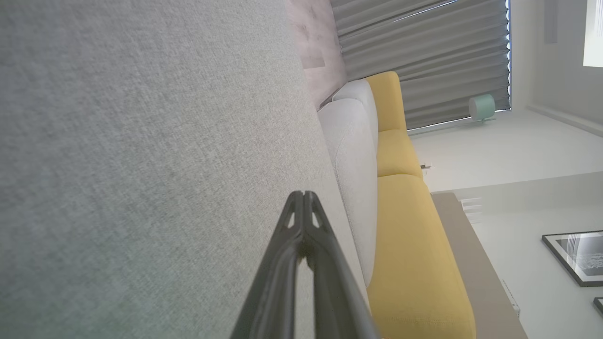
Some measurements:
**does point 409,231 exceed 2.3 m in distance from the camera
Write 1 for yes and 0 for no.**
0

**does point 477,203 exceed 2.3 m in distance from the camera
Write 1 for yes and 0 for no.**
0

**does point 209,259 exceed 0.1 m in distance from the camera
Write 1 for yes and 0 for no.**
1

